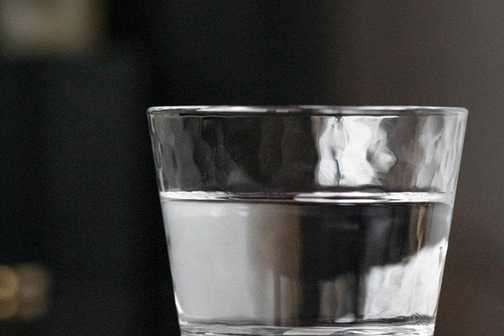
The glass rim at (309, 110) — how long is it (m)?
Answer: 0.086 m
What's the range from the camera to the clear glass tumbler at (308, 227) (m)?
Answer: 0.384 m
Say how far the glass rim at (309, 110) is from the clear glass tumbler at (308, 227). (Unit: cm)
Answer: 3.2 cm
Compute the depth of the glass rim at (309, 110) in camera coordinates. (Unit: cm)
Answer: 37.9 cm
